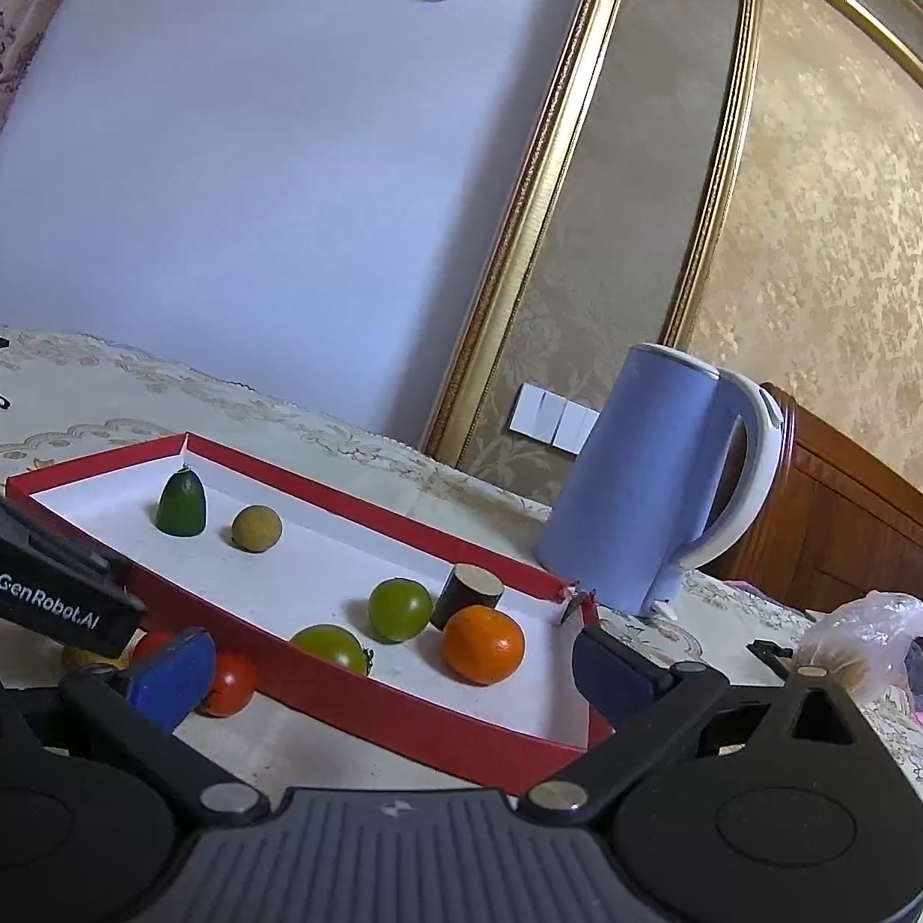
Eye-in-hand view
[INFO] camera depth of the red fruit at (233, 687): 197 millimeters
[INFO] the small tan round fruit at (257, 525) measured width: 31 millimeters
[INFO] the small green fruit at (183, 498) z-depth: 319 millimeters
